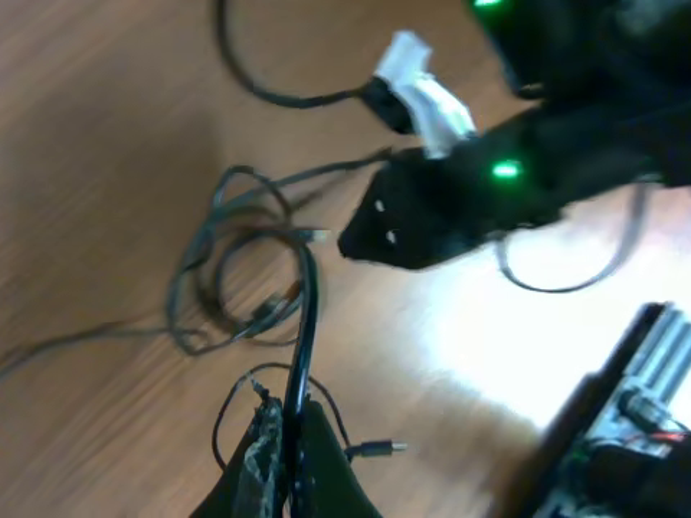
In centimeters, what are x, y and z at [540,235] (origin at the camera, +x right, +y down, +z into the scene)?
(20.7, -2.5, 52.3)

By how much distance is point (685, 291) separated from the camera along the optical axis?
56.4cm

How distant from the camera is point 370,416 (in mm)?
438

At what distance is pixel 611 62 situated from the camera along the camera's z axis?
7.54 inches

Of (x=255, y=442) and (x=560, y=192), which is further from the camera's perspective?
(x=560, y=192)

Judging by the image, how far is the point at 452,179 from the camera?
26.8 cm

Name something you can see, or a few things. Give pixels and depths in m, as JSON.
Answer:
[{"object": "coil", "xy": [242, 281], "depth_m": 0.425}, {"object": "small silvery plug", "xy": [379, 452], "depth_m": 0.435}]

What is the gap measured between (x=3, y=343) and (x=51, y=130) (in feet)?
0.63

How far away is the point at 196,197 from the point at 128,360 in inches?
6.20

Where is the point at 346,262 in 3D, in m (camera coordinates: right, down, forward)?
(-0.001, 0.003, 0.456)

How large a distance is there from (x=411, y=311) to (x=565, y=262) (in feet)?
0.61

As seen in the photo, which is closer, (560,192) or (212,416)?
(560,192)

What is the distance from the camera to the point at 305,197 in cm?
45.5

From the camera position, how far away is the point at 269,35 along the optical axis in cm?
47.4

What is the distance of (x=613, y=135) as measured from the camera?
20.9 centimetres

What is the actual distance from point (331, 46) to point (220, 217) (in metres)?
0.22

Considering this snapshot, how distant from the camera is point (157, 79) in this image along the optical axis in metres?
0.43

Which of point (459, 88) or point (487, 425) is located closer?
point (487, 425)
